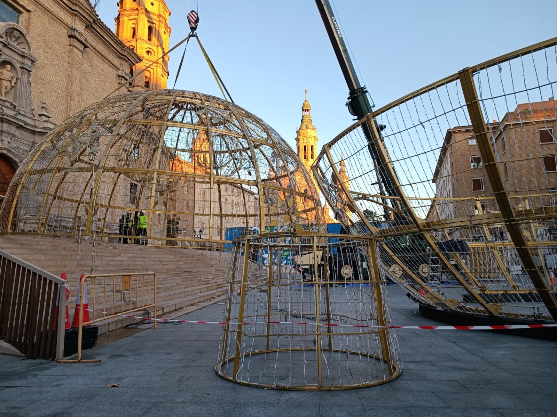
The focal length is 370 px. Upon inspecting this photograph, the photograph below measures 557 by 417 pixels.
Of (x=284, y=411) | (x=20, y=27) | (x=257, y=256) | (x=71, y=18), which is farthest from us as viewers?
(x=71, y=18)

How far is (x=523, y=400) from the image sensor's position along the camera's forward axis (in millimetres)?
3223

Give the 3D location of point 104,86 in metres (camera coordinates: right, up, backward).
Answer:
(-12.51, 8.79, -26.78)

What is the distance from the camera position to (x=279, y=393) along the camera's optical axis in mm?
3523

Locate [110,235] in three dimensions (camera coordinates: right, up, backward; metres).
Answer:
(-4.28, -0.70, -9.49)

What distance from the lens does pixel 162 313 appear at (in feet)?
27.3

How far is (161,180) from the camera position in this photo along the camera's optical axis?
474 inches

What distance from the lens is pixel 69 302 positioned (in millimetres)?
6758

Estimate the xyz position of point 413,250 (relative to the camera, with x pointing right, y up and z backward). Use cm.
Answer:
(205, -64, -568)

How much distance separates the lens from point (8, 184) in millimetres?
17969

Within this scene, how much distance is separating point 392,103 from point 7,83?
20.2 m

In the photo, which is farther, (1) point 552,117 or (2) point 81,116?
(2) point 81,116

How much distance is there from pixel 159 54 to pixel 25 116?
75.8 feet

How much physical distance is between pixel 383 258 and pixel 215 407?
4039 millimetres

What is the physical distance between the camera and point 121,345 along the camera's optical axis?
18.8 ft

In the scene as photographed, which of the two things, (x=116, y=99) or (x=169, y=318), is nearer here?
(x=169, y=318)

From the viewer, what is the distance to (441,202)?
6.17m

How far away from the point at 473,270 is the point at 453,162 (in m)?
2.00

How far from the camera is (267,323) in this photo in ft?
13.9

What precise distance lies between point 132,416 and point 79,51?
1049 inches

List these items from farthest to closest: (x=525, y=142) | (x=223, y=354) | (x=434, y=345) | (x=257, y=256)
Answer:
(x=257, y=256) → (x=434, y=345) → (x=223, y=354) → (x=525, y=142)

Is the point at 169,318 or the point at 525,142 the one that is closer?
the point at 525,142

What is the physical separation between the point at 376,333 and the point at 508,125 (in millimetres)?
2518
